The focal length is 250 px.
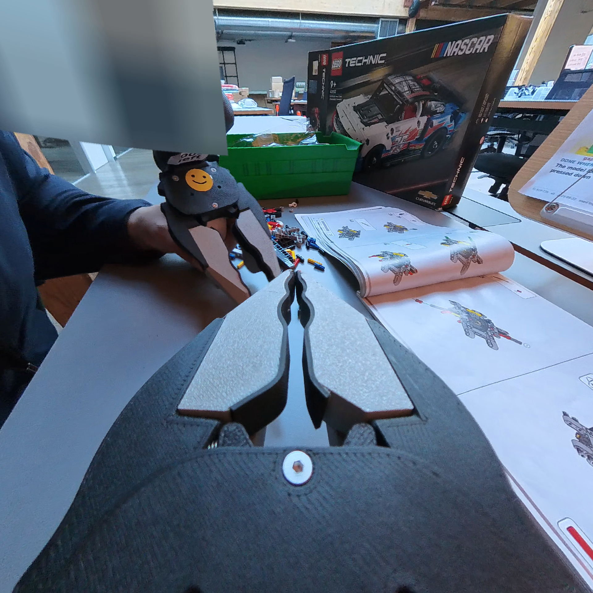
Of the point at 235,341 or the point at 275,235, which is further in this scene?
the point at 275,235

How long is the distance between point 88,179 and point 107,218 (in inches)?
172.64

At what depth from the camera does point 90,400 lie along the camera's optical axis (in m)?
0.19

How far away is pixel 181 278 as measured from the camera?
0.32m

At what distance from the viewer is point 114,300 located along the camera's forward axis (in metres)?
0.28

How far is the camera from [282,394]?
0.250 feet

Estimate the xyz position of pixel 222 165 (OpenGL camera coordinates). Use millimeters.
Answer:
(-144, 255, -483)

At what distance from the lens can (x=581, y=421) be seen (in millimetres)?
172

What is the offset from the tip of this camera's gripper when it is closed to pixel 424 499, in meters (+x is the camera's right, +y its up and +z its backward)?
(0.024, -0.051, 0.107)

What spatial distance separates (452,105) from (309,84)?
1.320ft

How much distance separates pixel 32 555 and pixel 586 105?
24.65 inches

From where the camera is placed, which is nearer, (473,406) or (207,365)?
(207,365)

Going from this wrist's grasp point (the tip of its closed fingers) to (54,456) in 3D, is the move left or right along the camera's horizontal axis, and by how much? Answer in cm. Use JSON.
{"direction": "left", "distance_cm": 15.6}

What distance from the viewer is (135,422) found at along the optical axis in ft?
0.20

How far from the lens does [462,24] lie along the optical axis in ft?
1.21

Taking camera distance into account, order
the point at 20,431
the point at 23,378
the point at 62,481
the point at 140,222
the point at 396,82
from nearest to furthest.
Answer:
the point at 62,481 < the point at 20,431 < the point at 23,378 < the point at 140,222 < the point at 396,82

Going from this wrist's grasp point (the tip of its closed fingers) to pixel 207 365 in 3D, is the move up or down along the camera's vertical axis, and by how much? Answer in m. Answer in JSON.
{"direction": "down", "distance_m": 0.035}

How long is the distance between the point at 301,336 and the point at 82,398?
7.15 inches

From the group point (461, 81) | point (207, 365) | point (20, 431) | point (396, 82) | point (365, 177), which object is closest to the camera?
point (207, 365)

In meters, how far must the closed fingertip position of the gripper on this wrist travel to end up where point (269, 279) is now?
0.11

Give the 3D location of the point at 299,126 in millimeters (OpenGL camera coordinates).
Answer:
(7, 445, -650)

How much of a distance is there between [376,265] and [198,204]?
0.640 ft

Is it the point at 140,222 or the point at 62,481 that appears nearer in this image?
the point at 62,481

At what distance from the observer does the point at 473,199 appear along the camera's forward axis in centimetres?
55.4

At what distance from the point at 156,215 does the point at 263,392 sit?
1.050 feet

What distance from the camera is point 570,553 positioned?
122 mm

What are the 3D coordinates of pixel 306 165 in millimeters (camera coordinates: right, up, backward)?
(21, 269, -510)
